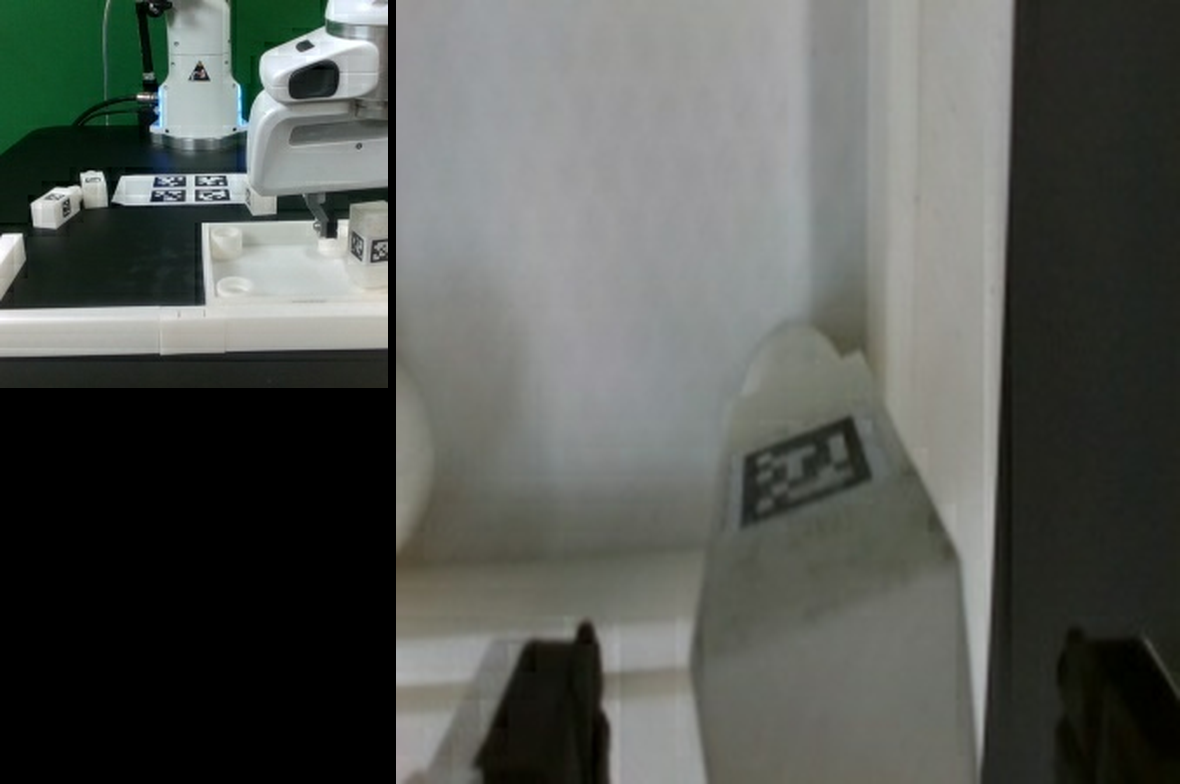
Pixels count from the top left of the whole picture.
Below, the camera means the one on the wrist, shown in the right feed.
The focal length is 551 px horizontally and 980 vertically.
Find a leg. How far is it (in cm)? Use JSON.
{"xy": [835, 596], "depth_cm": 6.5}
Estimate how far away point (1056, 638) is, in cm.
16.8
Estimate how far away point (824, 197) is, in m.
0.147
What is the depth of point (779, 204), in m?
0.146
